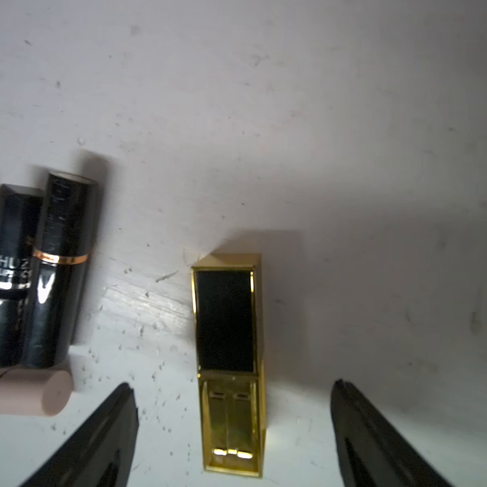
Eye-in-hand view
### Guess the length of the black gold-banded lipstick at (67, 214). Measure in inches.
3 in

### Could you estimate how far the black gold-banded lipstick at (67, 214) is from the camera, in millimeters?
107 mm

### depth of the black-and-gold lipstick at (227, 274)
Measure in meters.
0.09 m

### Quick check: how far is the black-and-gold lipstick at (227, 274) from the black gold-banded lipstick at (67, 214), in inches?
3 in

